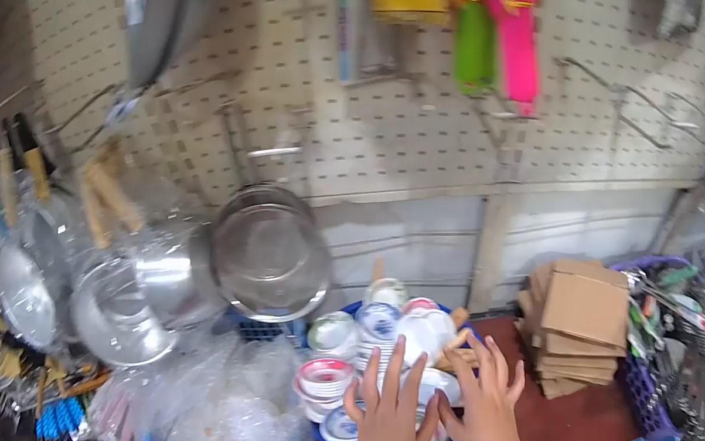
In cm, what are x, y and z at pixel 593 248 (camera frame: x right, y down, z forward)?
(57.3, 6.9, 72.1)

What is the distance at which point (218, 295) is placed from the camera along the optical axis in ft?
1.715

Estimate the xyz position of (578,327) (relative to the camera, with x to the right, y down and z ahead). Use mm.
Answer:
(379, 185, 507)

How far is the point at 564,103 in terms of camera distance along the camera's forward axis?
0.443 m

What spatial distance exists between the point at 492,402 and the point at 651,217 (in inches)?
26.06

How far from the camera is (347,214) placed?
0.647 meters

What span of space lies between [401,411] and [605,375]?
0.469 meters

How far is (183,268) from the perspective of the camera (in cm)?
44.9

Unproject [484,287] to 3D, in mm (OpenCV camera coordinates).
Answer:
(288, 149, 744)

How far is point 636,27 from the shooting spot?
0.339 meters

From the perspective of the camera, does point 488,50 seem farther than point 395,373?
No

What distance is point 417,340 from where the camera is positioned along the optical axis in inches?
21.04

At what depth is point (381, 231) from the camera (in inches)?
26.35

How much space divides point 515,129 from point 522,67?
22.6 centimetres

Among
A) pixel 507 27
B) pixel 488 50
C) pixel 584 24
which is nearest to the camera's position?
pixel 507 27

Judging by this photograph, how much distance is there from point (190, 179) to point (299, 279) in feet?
0.789

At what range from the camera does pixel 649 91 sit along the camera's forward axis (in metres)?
0.398

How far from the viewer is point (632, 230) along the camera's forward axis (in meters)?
0.679

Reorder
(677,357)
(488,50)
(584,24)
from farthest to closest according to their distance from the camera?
(677,357) → (584,24) → (488,50)

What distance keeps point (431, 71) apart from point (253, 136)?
0.261 m

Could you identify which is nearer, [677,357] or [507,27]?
[507,27]

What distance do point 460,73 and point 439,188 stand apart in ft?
0.818
